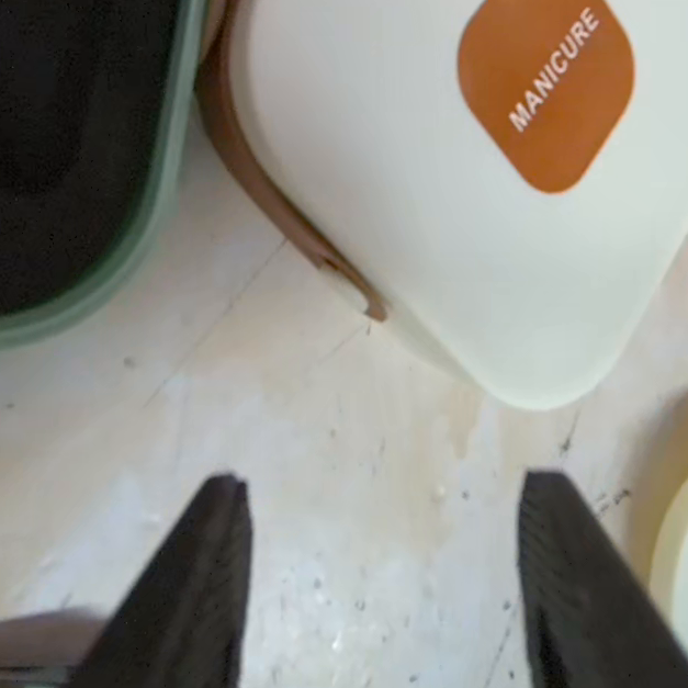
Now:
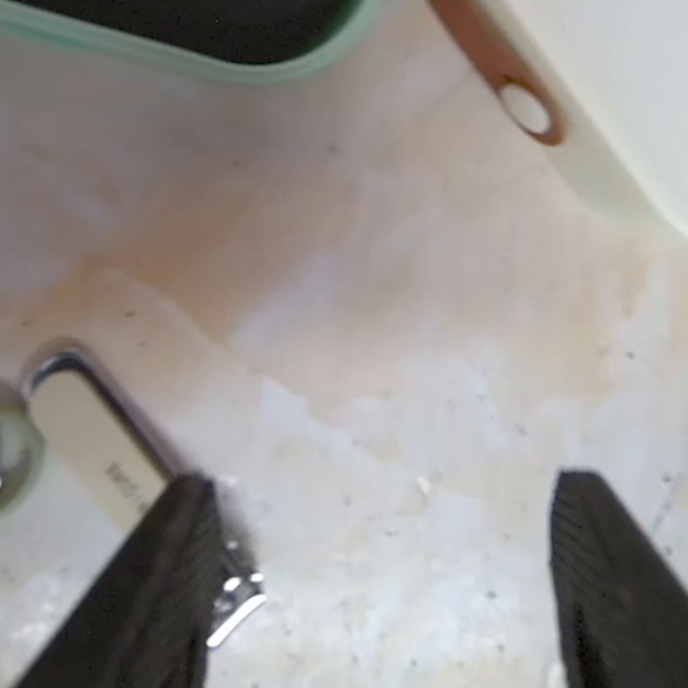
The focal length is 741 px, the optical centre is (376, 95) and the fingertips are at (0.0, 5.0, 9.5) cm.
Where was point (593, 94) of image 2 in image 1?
[409, 284]
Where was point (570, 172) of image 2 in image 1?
[396, 332]
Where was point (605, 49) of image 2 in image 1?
[420, 234]
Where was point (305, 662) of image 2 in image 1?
out of view
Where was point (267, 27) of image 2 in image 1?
[33, 259]
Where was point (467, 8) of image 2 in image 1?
[274, 196]
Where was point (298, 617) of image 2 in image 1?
out of view
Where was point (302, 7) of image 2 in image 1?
[76, 225]
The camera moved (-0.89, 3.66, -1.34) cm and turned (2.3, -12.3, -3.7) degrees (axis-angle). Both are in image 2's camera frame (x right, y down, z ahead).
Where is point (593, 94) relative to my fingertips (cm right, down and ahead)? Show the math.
Same point in image 1: (409, 284)
Lens distortion: small
With the camera's turn undone = (409, 284) rotated by (-2.3, 12.3, 3.7) degrees = (560, 330)
Shift in y = 330 − 94 = 236 px
Pixels from centre = 330 − 95 = 235 px
Depth = (focal length × move down − pixels from centre × move ahead) / shift = (741 × 3.66 − 235 × (-1.34)) / 236 = (2712.06 − (-314.9)) / 236 = 3026.96 / 236 = 12.8 cm
Right of the camera = (x − centre x) × depth / focal length = (593 − 376) × 12.8 / 741 = 3.7 cm
Down from the camera = (y − centre y) × depth / focal length = (94 − 95) × 12.8 / 741 = 0.0 cm
From the fingertips = (right, down, depth) − fingertips = (3.7, 0.0, 12.8) − (0.0, 5.0, 9.5) = (3.7, -5.0, 3.3) cm
Between the fingers? no
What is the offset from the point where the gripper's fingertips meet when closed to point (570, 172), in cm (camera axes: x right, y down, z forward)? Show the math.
Same point in image 1: (396, 332)
Lens distortion: small
With the camera's turn undone = (396, 332) rotated by (-2.3, 12.3, 3.7) degrees = (543, 378)
Shift in y = 378 − 172 = 206 px
Pixels from centre = 378 − 95 = 283 px
Depth = (focal length × move down − pixels from centre × move ahead) / shift = (741 × 3.66 − 283 × (-1.34)) / 206 = (2712.06 − (-379.22)) / 206 = 3091.28 / 206 = 15.0 cm
Right of the camera = (x − centre x) × depth / focal length = (570 − 376) × 15.0 / 741 = 3.9 cm
Down from the camera = (y − centre y) × depth / focal length = (172 − 95) × 15.0 / 741 = 1.6 cm
From the fingertips = (right, down, depth) − fingertips = (3.9, 1.6, 15.0) − (0.0, 5.0, 9.5) = (3.9, -3.4, 5.5) cm
Between the fingers? no
